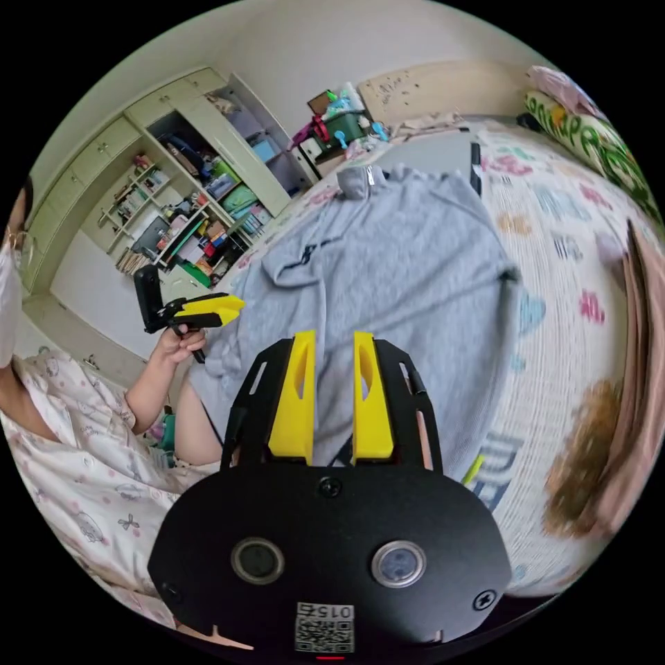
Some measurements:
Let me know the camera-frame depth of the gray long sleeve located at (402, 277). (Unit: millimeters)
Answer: 259 millimeters
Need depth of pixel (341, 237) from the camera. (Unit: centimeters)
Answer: 39.5 centimeters
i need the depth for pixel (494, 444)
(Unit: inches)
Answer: 5.1 inches
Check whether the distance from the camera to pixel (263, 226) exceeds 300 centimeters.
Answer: no
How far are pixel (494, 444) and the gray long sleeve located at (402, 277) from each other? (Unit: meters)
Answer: 0.233 meters
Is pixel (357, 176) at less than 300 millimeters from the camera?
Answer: no
